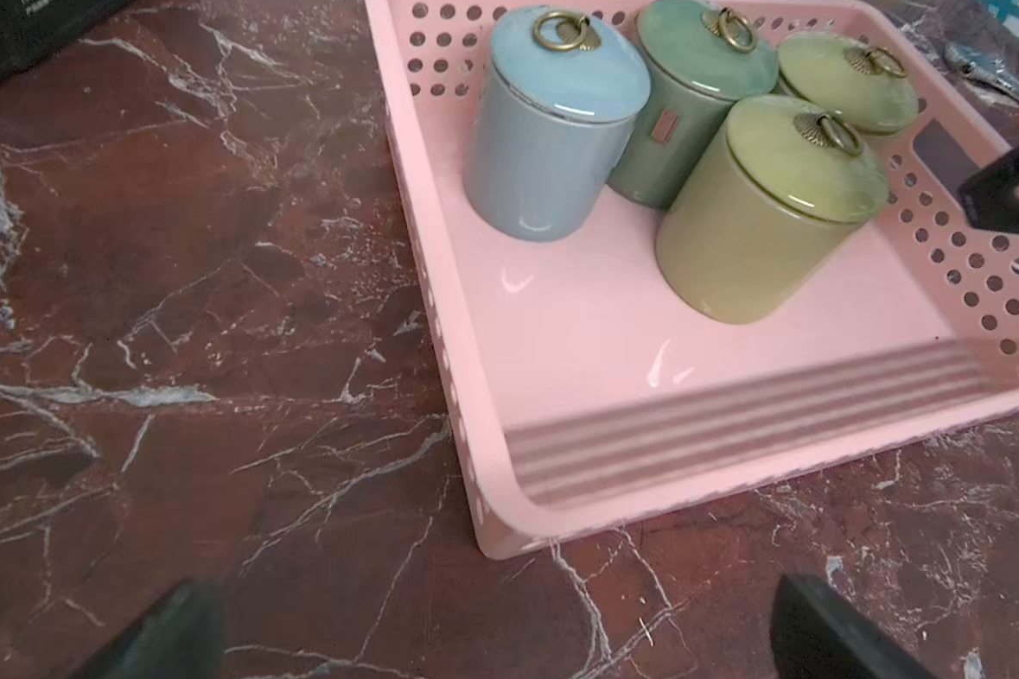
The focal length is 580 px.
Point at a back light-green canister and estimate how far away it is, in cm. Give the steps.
Position in the image: (848, 82)
Edge pixels: (784, 38), (915, 115)
Apparent span = sqrt((915 - 784)^2 + (115 - 38)^2) = 152 px
True span ≈ 7.8 cm
Depth = focal length * true span / apparent span = 580 * 7.8 / 152 = 29.8 cm
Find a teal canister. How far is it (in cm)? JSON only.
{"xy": [701, 47], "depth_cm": 29.8}
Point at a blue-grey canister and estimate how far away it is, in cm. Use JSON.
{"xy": [551, 132], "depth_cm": 26.2}
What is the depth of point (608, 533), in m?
0.245
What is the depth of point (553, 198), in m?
0.296
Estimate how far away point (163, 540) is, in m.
0.210
